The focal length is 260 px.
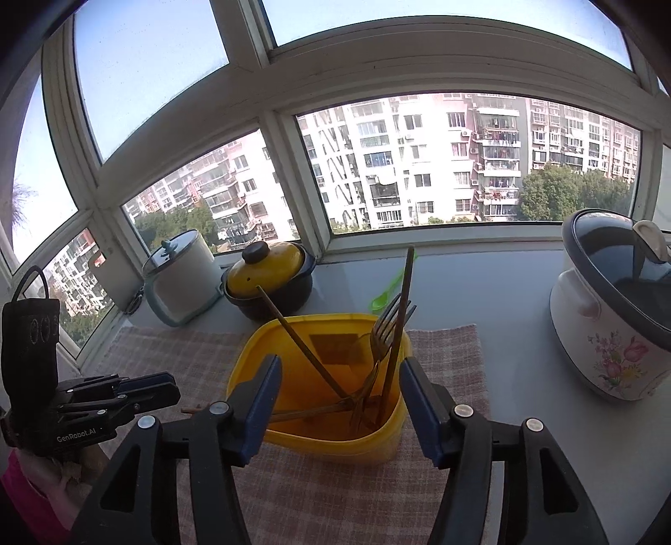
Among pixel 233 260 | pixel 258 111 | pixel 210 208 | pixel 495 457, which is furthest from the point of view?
pixel 233 260

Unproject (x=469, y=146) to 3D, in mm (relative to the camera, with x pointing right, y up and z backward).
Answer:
(246, 271, -382)

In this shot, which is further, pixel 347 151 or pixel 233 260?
pixel 233 260

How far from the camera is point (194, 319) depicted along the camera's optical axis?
523mm

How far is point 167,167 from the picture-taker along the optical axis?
18.52 inches

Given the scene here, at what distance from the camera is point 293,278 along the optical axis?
1.328 feet

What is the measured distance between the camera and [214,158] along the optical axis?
486 millimetres

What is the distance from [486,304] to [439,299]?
0.08 metres

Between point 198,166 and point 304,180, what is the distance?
286 millimetres

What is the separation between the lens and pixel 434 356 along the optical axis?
0.32 m

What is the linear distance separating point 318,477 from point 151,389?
0.653ft

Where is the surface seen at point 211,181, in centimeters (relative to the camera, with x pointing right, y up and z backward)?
(-30.3, 26.6, -52.9)

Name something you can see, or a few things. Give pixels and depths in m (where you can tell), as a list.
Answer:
- fork (388, 323): 0.196 m
- yellow lid (269, 277): 0.403 m
- flowered rice cooker (617, 336)
- yellow plastic container (327, 436)
- white lidded pot (180, 273): 0.467 m
- green spoon (384, 298)

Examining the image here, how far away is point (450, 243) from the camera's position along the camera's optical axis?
1.596ft

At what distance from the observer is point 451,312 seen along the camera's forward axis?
0.37 meters

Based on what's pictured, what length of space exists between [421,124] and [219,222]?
532 mm

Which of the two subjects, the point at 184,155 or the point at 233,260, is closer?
the point at 184,155

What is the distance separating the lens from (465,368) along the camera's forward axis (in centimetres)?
28.8
